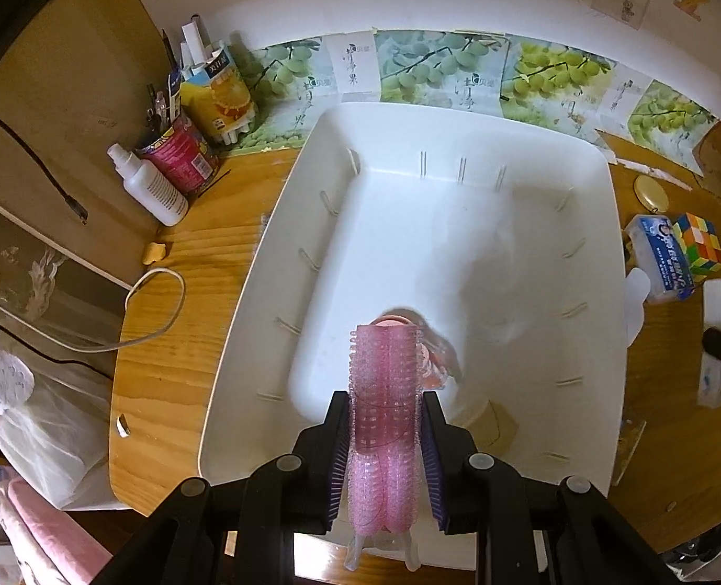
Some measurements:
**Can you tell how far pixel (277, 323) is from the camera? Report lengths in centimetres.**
About 23.6 centimetres

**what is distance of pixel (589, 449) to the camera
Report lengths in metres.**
About 0.146 metres

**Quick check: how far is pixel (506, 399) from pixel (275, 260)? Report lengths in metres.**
About 0.204 metres

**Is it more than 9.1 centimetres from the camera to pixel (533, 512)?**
No

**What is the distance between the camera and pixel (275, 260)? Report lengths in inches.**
About 8.8 inches

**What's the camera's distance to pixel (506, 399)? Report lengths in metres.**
About 0.222 metres

